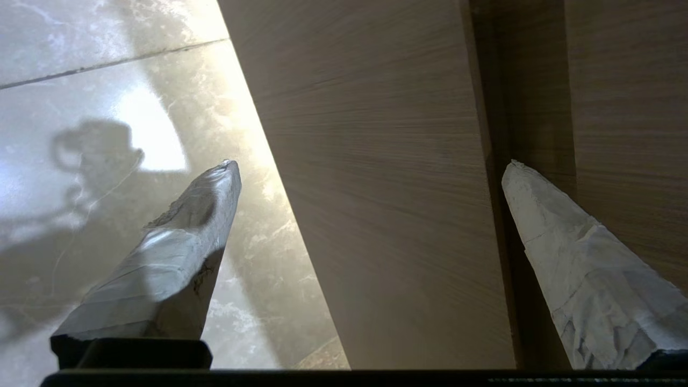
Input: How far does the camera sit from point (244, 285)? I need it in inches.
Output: The camera is 23.5 in from point (244, 285).
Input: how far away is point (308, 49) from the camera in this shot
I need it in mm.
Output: I'd estimate 207 mm.
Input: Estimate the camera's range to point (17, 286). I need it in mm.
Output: The depth is 445 mm.
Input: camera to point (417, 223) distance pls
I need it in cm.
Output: Maybe 18.6 cm.
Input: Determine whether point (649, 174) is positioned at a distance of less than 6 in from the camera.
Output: yes
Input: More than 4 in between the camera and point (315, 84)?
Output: yes
